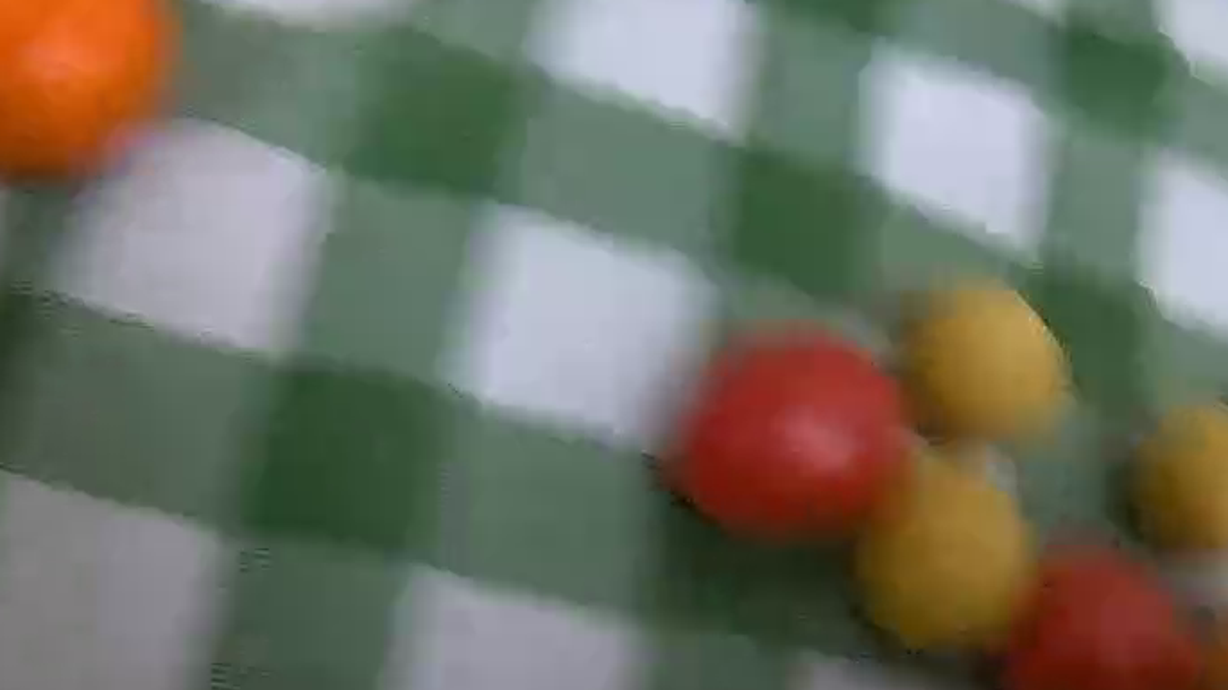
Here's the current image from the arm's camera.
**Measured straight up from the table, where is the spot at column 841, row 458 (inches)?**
Approximately 0.7 inches

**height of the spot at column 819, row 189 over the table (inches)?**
Approximately 0.0 inches

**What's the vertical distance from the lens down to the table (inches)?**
Approximately 7.1 inches

